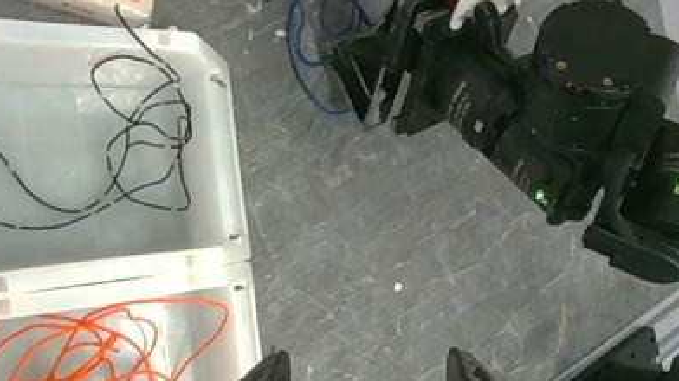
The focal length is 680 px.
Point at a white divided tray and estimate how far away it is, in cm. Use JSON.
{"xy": [16, 71], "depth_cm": 34.0}
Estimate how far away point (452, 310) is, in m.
0.56
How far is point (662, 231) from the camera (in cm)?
35.4
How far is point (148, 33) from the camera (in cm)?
33.2
